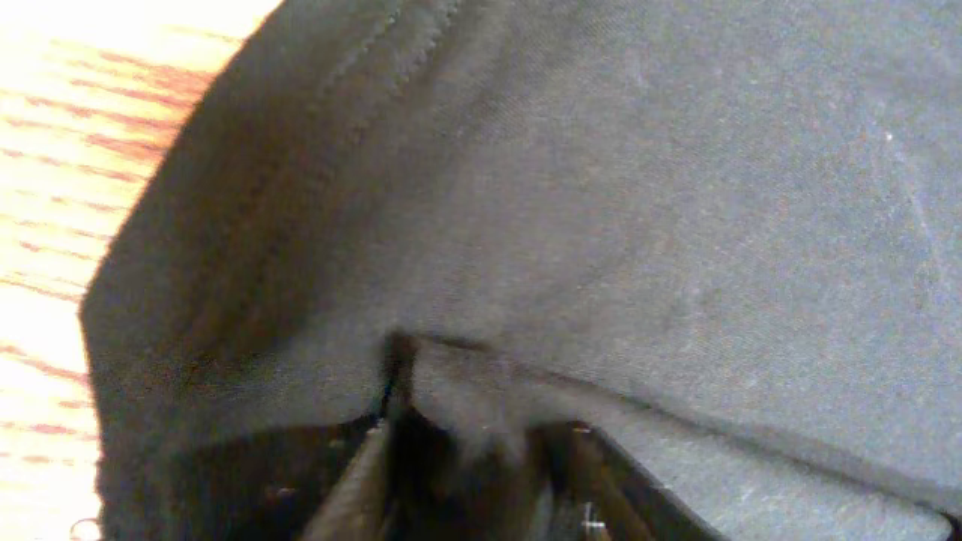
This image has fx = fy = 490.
1. Is the arm lined up on the cloth near <626, 188>, give or take 3 centimetres?
No
2. Determine if the end effector, advanced 1.2 centimetres along its pointing direction, would still be short of the cloth near <626, 188>.
Yes
